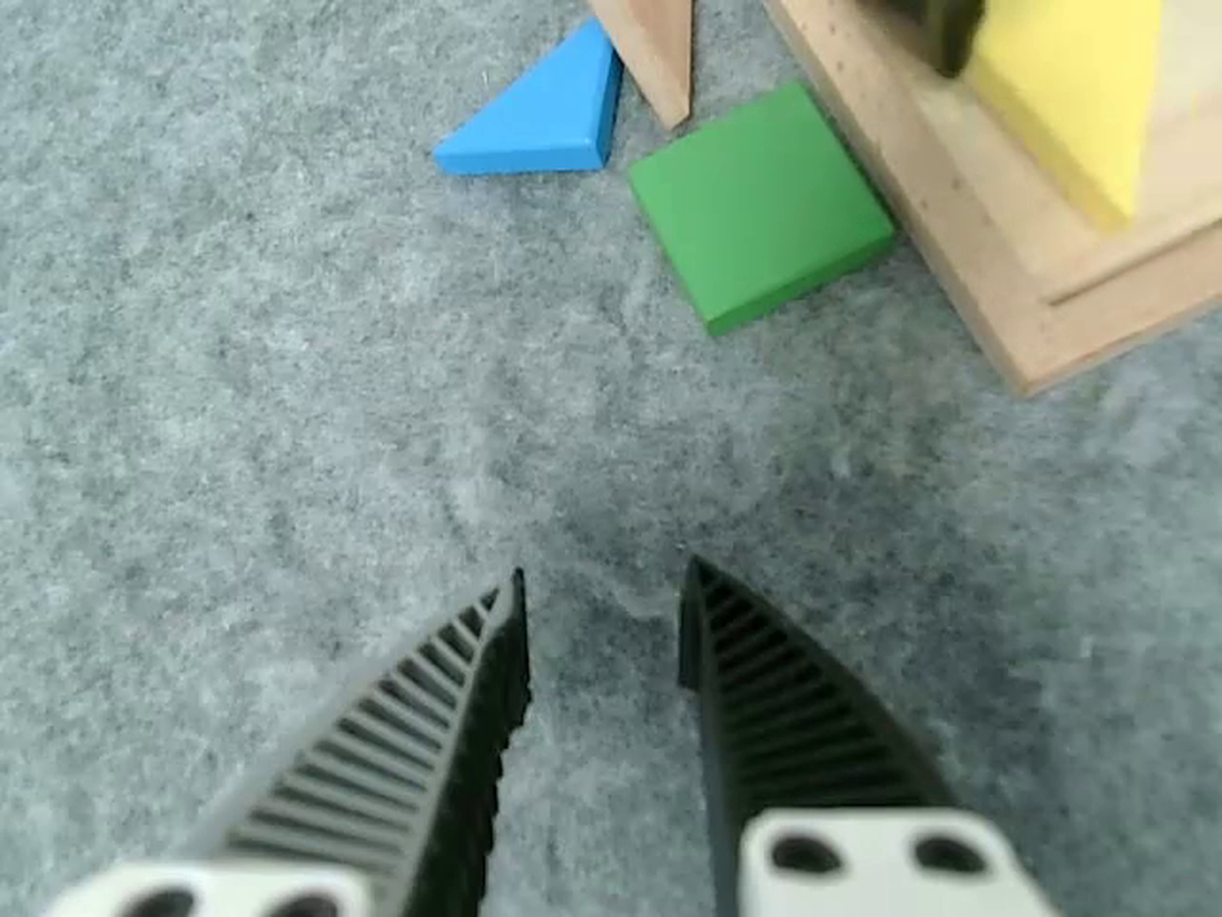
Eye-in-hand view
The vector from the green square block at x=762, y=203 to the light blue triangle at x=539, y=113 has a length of 0.05 m.
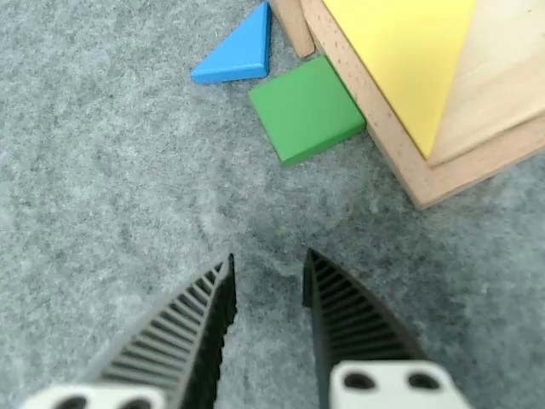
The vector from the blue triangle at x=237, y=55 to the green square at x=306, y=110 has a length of 0.04 m.
